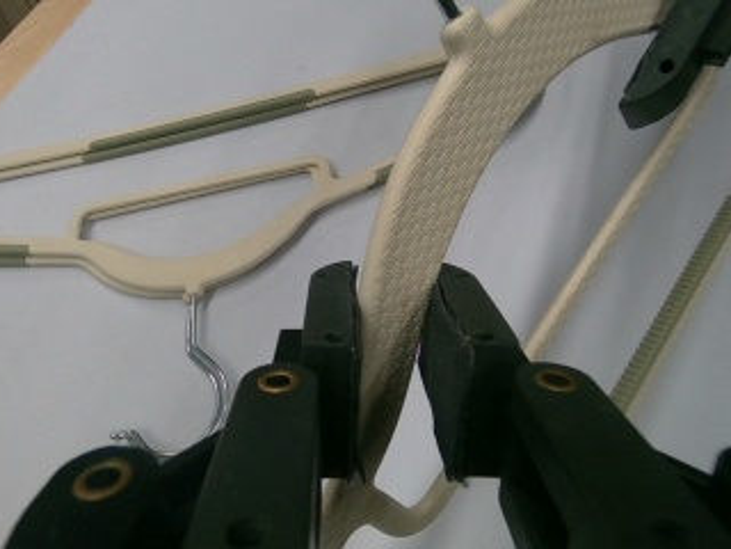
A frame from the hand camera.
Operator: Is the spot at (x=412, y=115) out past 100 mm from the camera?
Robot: Yes
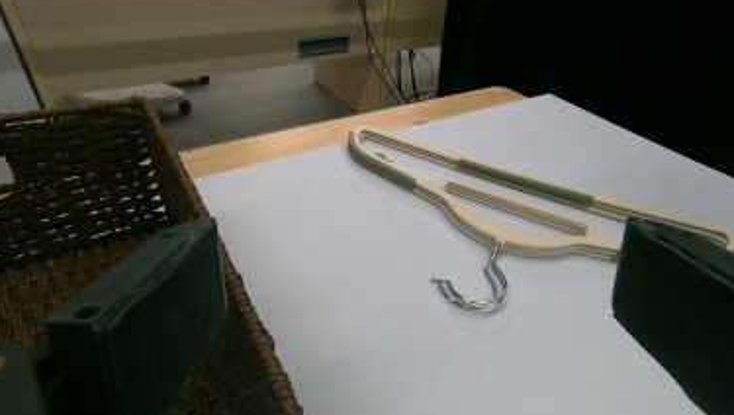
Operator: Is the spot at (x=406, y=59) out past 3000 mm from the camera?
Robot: No
